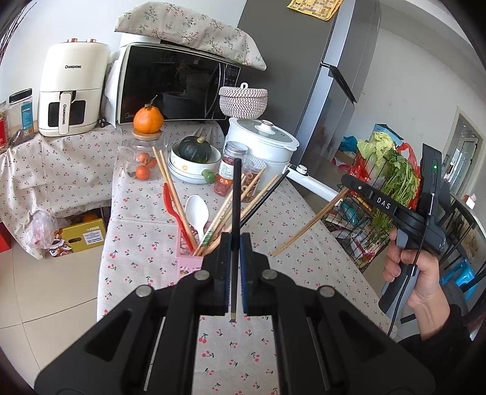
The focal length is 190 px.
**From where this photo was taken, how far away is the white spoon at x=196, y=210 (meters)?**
0.274 meters

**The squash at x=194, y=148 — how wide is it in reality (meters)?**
0.096 meters

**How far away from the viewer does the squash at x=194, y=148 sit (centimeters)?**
50.2 centimeters

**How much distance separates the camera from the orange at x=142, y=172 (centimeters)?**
45.9 centimeters

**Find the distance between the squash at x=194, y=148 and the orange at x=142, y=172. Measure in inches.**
6.2 inches

